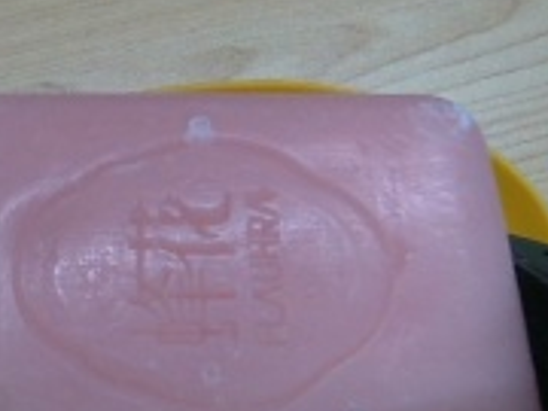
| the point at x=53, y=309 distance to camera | 71 mm |
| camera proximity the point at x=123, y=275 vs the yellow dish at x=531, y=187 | the point at x=123, y=275 |
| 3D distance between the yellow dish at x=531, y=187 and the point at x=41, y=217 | 148 mm |
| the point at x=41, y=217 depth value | 74 mm |
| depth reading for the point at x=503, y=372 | 83 mm |
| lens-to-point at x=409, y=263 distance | 84 mm |
